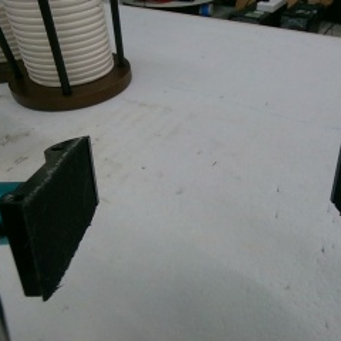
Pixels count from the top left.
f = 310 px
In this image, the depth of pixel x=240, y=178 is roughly 18.1 cm.
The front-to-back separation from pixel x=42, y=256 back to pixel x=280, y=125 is 14.7 cm.
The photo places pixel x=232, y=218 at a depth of 15.9 cm.
